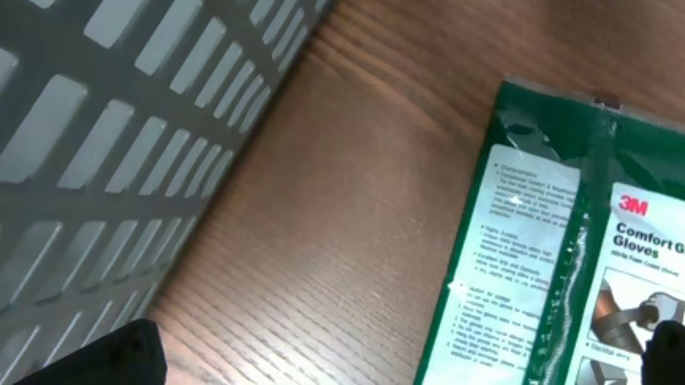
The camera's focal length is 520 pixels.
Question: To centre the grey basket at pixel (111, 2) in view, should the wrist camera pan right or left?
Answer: left

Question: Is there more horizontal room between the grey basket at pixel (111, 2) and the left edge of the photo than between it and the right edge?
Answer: no

